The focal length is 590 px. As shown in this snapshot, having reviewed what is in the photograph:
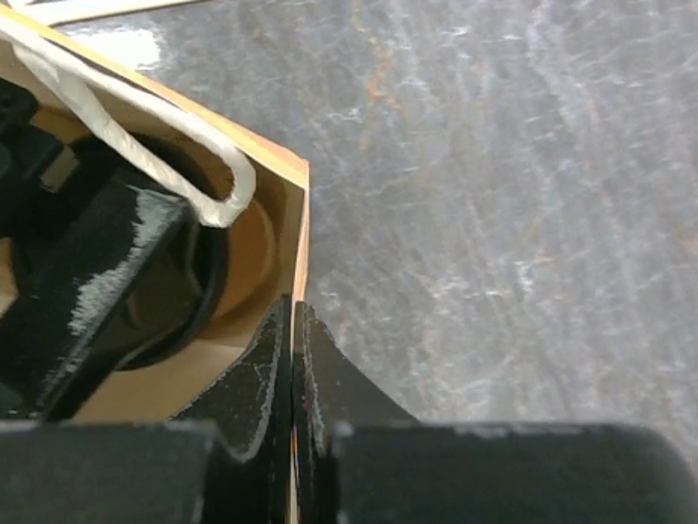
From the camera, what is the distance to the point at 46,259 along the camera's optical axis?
0.12 metres

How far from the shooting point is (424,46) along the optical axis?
1.388 feet

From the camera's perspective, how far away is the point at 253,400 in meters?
0.09

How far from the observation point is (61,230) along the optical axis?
135mm

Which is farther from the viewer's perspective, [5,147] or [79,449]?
[5,147]

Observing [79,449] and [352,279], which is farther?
[352,279]

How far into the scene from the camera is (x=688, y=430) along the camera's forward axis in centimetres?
53.0

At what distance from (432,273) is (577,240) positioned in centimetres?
12.5

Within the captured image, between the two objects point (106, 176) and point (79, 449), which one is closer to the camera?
point (79, 449)

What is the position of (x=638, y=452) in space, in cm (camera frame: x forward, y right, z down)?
(3.5, 1.6, 1.1)

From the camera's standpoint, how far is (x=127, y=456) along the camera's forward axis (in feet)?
0.11

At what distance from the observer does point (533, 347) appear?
0.47m

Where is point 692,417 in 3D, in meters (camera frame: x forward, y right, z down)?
(0.530, 0.291, 0.131)

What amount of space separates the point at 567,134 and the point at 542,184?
0.143ft

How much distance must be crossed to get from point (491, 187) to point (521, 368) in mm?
143

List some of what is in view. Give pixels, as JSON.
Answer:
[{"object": "takeout coffee", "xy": [202, 294]}, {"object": "white handle", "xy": [123, 127]}]

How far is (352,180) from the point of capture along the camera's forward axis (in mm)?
417

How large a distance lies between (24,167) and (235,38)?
0.983ft
